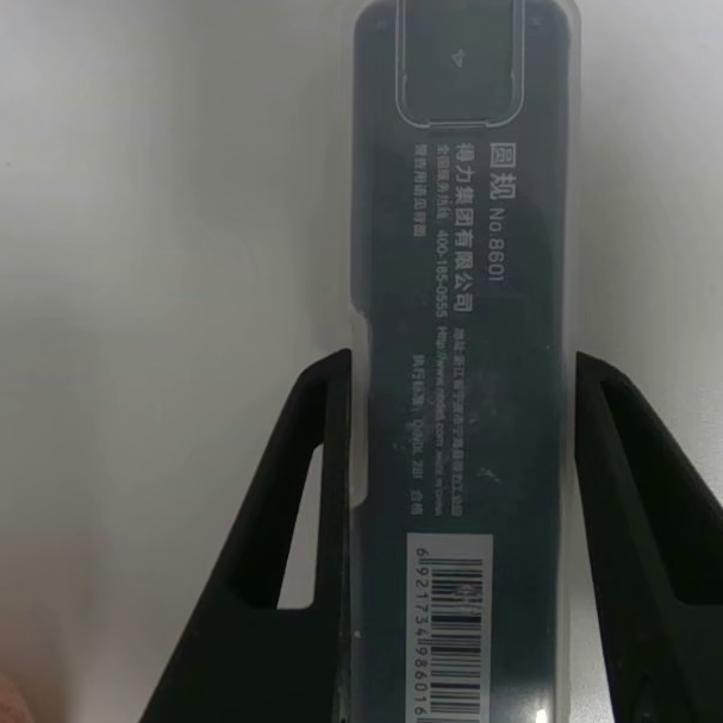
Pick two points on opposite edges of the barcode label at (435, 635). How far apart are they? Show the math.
Real size ≈ 1.3 cm
Edges: (406, 635), (490, 636)
Size in pixels = sqrt((490 - 406)^2 + (636 - 635)^2) = 84 px
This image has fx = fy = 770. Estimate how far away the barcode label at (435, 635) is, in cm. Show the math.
Distance = focal length * real size / size in pixels = 770 * 1.3 / 84 = 11.9 cm
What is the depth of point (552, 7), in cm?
12.0
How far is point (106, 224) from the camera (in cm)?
13.9
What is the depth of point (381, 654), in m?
0.12
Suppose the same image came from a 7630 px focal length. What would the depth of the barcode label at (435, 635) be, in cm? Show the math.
Distance = focal length * real size / size in pixels = 7630 * 1.3 / 84 = 118.1 cm
